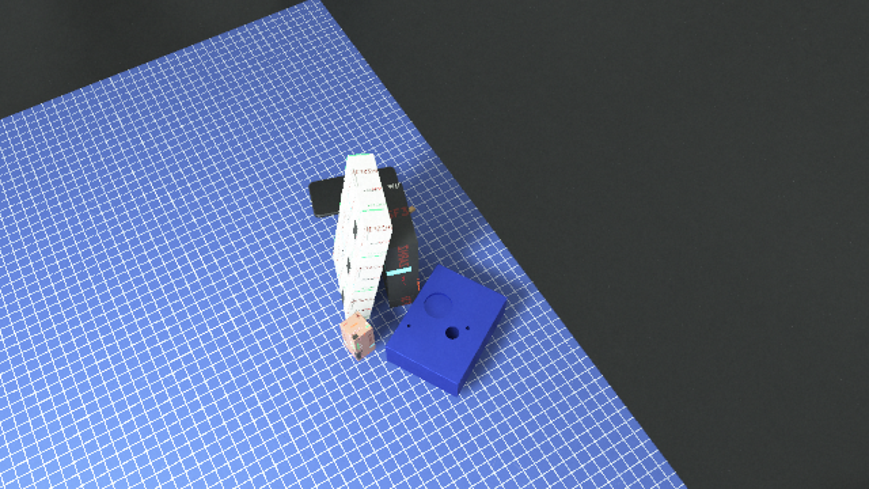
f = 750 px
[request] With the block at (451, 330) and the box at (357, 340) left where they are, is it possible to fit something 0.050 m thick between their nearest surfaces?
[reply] No
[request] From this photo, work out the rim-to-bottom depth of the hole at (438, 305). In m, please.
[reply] Approx. 0.006 m
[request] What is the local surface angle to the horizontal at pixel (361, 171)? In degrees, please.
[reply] Approx. 11°
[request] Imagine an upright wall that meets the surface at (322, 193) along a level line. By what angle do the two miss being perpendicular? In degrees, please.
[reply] Approx. 0°
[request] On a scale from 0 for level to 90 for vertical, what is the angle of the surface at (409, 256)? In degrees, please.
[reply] Approx. 90°
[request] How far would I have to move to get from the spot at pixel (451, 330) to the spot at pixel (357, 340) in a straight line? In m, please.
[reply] Approx. 0.145 m
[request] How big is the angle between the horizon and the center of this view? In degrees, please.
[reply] Approx. 59°
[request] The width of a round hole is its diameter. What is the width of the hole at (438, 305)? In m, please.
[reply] Approx. 0.043 m
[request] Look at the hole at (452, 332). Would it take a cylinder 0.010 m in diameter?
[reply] Yes
